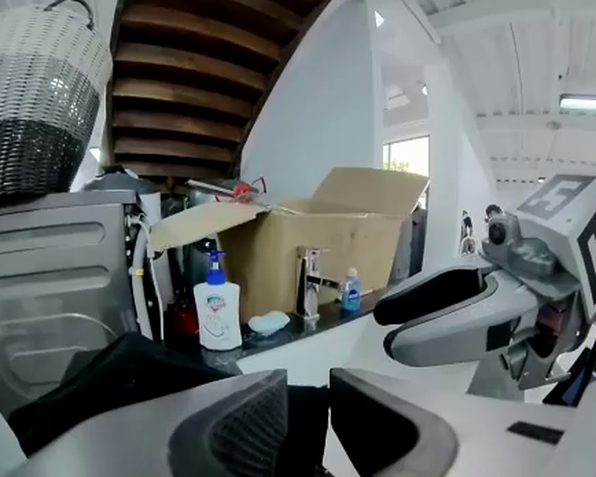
[request] Does the surface at (437, 95) fall at a range of less than 20 inches from the camera? (yes/no)
[reply] No
[request] How much distance separates the camera from the surface at (135, 245)? Round it. Say it as you would aloud.
[reply] Seventeen inches
[request] Please estimate how far the surface at (170, 128) lies from the surface at (437, 95). Round it. Say it as you would aloud.
[reply] Eighty-nine inches
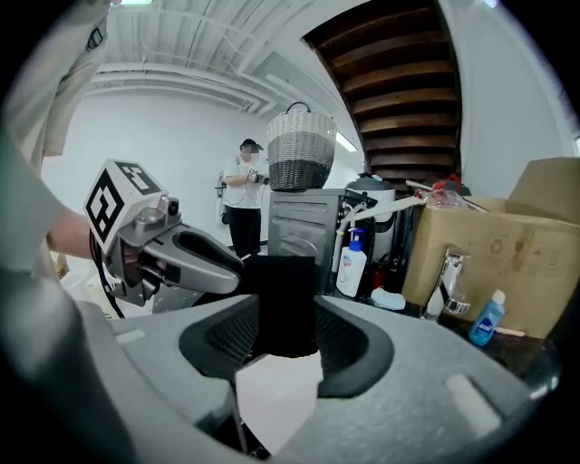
[request] Does the surface at (385, 251) fall at a range of less than 25 inches from the camera? (yes/no)
[reply] No
[request] How much distance separates the camera from the surface at (399, 163)? Round it. Say it as you would aloud.
[reply] Fifty-eight inches
[request] Please estimate how far the surface at (362, 114) lies from the surface at (399, 163). Round it. Say it as you would aloud.
[reply] Thirty-three inches
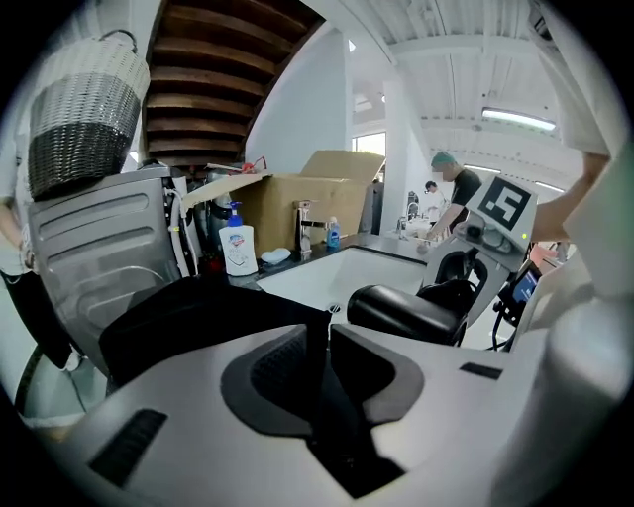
[request] Does the surface at (236, 199) fall at a range of less than 11 inches from the camera? (yes/no)
[reply] No
[request] How much distance separates the camera from the surface at (298, 270)? Round it. Say it as you would aloud.
[reply] Seventeen inches
[request] Please estimate how far the surface at (298, 270) lies from the surface at (383, 257). Round it. Say it as you would aloud.
[reply] Twelve inches
